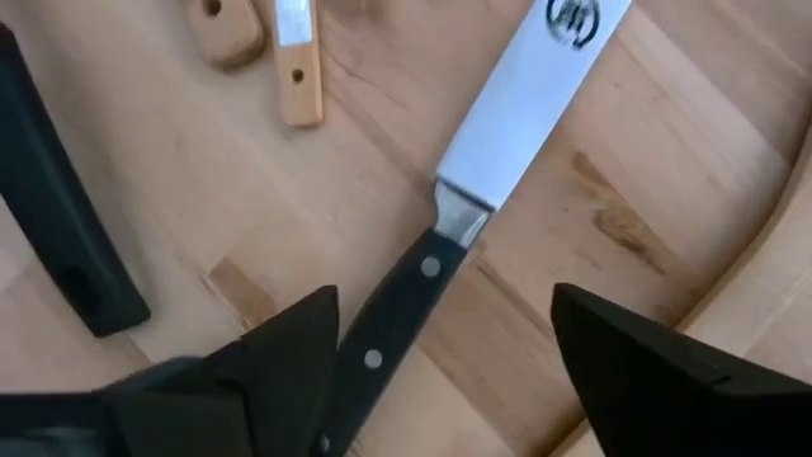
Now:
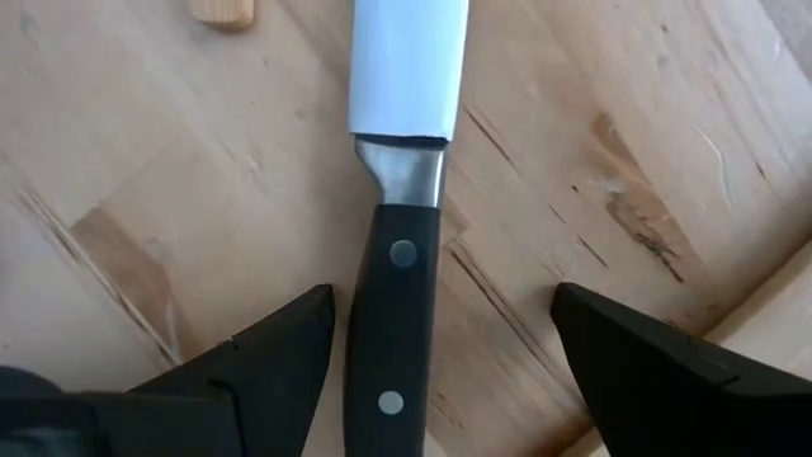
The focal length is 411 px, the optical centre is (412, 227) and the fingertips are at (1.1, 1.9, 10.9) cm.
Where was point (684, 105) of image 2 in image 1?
[642, 139]
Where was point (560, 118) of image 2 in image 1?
[547, 160]
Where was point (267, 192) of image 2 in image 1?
[340, 237]
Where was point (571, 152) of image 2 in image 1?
[559, 184]
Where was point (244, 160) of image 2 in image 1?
[324, 217]
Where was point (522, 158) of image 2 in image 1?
[523, 192]
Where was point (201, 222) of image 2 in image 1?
[295, 263]
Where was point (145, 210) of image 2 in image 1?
[257, 257]
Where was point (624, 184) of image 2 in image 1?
[604, 203]
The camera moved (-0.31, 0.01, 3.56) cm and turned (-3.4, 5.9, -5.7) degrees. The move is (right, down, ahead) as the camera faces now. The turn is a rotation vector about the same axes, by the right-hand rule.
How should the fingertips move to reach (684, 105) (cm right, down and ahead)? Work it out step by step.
Same point in image 1: (642, 139)
Lens distortion: small
Corrected for the turn = (642, 139) rotated by (3.4, -5.9, 5.7) degrees = (600, 139)
Parallax in x = 600 - 684 = -84 px
Pixels from centre = 600 - 412 = 188 px
Depth = (focal length × move right - pixels from centre × move ahead) / parallax = (411 × (-0.31) - 188 × 3.56) / (-84) = (-127.41 - 669.28) / (-84) = -796.69 / (-84) = 9.5 cm
Right of the camera = (x - centre x) × depth / focal length = (684 - 412) × 9.5 / 411 = 6.3 cm
Down from the camera = (y - centre y) × depth / focal length = (105 - 227) × 9.5 / 411 = -2.8 cm
From the fingertips = (right, down, depth) - fingertips = (6.3, -2.8, 9.5) - (1.1, 1.9, 10.9) = (5.2, -4.7, -1.4) cm
Would the fingertips close on that exact spot? no
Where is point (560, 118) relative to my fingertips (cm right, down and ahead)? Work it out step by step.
Same point in image 1: (547, 160)
Lens distortion: small
Corrected for the turn = (547, 160) rotated by (3.4, -5.9, 5.7) degrees = (510, 148)
Parallax in x = 510 - 560 = -50 px
Pixels from centre = 510 - 412 = 98 px
Depth = (focal length × move right - pixels from centre × move ahead) / parallax = (411 × (-0.31) - 98 × 3.56) / (-50) = (-127.41 - 348.88) / (-50) = -476.29 / (-50) = 9.5 cm
Right of the camera = (x - centre x) × depth / focal length = (560 - 412) × 9.5 / 411 = 3.4 cm
Down from the camera = (y - centre y) × depth / focal length = (118 - 227) × 9.5 / 411 = -2.5 cm
From the fingertips = (right, down, depth) - fingertips = (3.4, -2.5, 9.5) - (1.1, 1.9, 10.9) = (2.3, -4.4, -1.4) cm
Would the fingertips close on that exact spot? no
